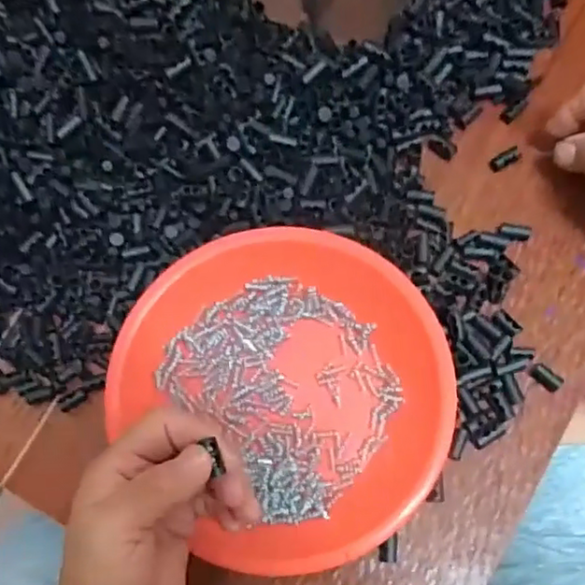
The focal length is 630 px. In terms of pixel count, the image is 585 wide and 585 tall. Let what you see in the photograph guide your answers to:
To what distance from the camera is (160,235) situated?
42.5cm

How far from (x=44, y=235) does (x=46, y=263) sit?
0.018m

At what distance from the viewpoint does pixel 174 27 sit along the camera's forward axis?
45.6 centimetres

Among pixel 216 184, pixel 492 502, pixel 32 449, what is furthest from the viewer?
pixel 216 184

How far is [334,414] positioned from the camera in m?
0.370

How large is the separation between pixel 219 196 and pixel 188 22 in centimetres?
11.7

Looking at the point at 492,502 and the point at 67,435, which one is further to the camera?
the point at 67,435

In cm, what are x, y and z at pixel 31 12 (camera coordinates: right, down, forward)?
(-15.9, -16.2, 43.1)

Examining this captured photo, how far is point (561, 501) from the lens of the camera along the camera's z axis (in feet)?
1.376

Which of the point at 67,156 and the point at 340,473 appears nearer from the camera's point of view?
the point at 340,473

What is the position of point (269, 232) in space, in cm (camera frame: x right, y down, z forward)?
(-1.4, -3.1, 39.5)

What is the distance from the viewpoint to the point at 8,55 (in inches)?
16.43

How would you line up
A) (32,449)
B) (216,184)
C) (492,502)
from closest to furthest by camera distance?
(492,502), (32,449), (216,184)

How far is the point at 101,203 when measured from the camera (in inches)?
16.84

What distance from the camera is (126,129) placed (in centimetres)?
44.5

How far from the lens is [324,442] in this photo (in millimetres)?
364

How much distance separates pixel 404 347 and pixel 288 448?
91mm

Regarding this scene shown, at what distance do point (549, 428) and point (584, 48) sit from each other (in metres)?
0.261

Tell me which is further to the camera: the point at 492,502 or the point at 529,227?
the point at 529,227

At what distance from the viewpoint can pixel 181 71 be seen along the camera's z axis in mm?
448

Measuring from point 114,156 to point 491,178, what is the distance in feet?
0.806

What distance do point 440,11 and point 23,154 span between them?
28.8 centimetres

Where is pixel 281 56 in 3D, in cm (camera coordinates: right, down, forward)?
(-0.7, -14.8, 46.2)
